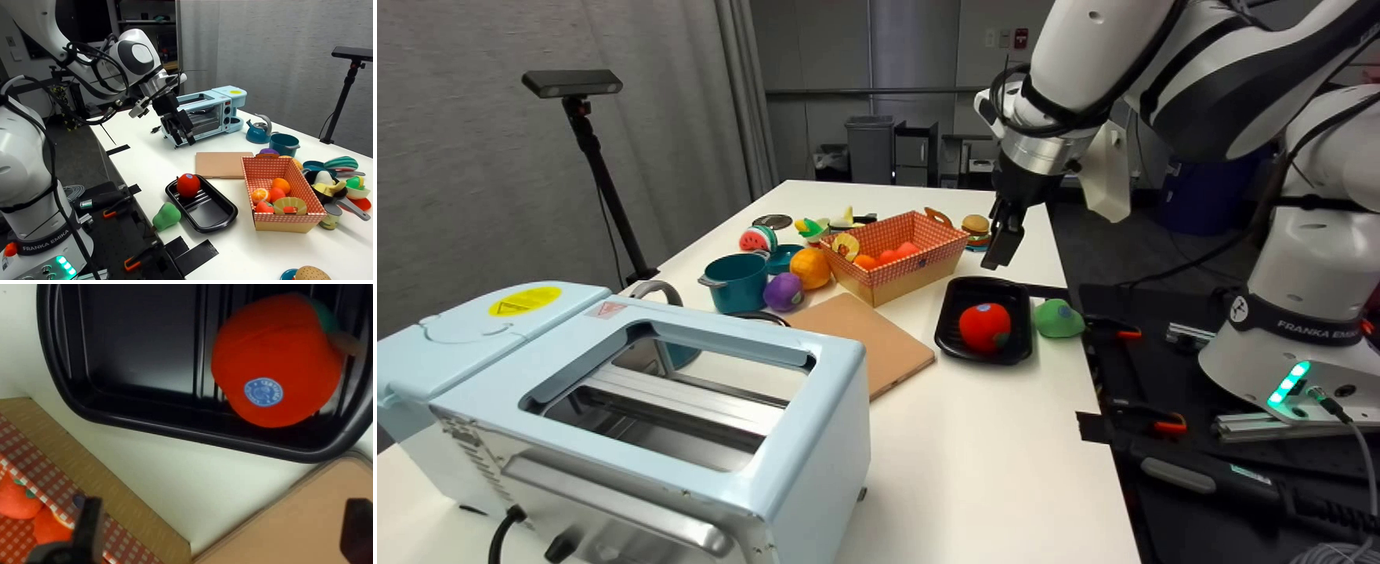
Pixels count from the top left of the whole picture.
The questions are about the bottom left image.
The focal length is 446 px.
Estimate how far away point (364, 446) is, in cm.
32.1
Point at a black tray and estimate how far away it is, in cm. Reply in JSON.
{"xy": [133, 321], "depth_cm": 35.6}
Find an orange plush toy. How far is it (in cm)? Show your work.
Position in the image: (279, 361)
Endpoints: (235, 312), (324, 405)
Apparent span = √((324 − 235)² + (405 − 312)²) = 129 px
Physical span ≈ 7.6 cm
Depth = focal length × physical span ÷ apparent span = 446 × 7.6 ÷ 129 = 26.3 cm
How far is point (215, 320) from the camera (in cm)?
32.5
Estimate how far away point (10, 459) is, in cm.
36.0
